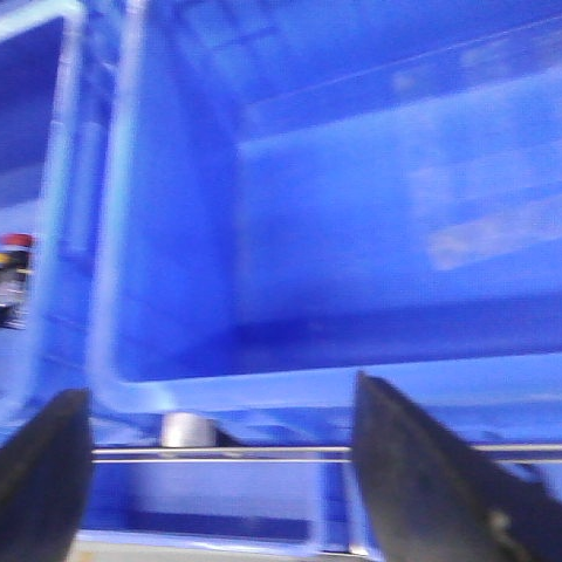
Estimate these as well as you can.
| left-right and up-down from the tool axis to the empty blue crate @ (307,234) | Right: 74 mm, down: 68 mm. |
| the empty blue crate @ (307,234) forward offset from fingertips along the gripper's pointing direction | 350 mm. |
